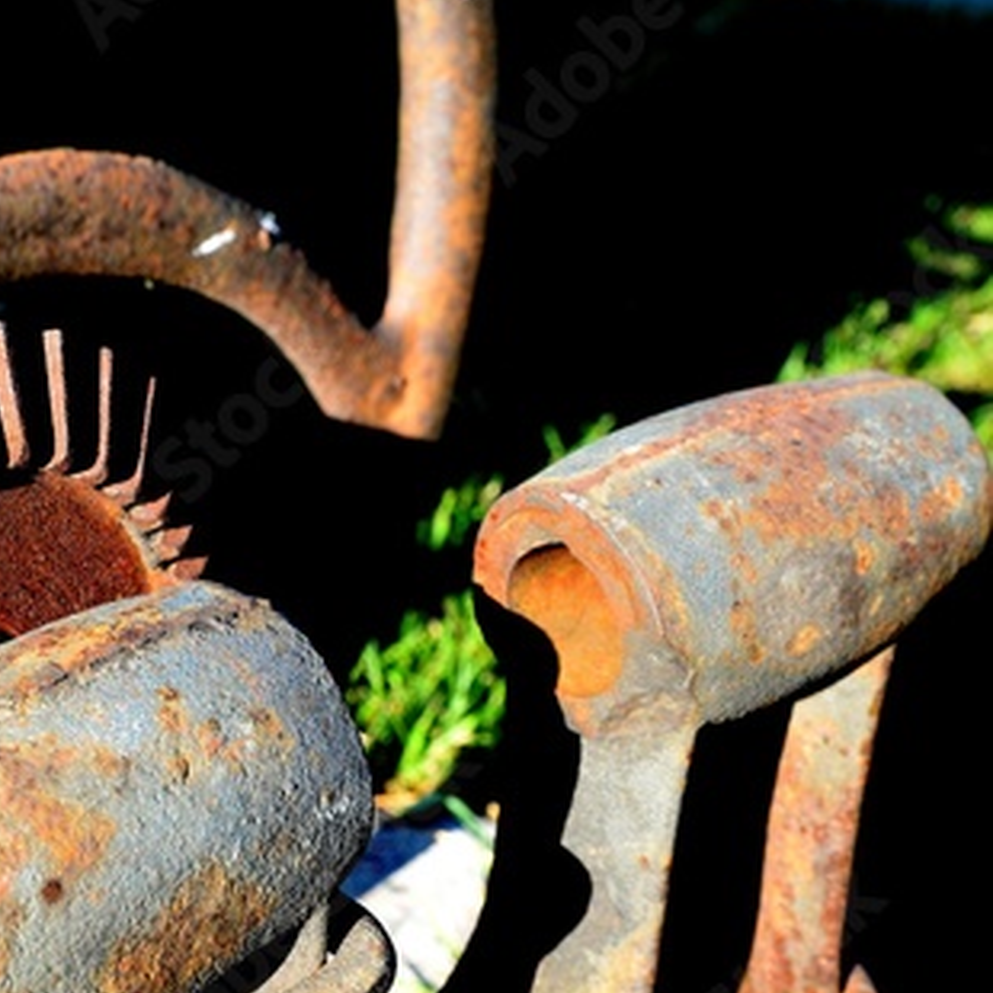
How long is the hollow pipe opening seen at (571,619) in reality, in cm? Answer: 3.3 cm.
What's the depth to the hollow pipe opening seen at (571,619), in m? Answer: 0.568 m.
